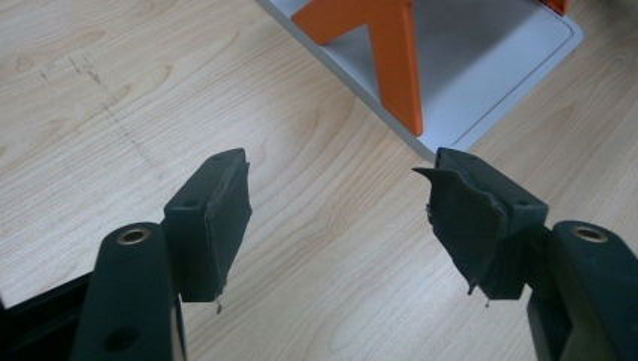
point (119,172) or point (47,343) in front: point (47,343)
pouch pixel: No pouch in this image.
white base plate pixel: (498,45)
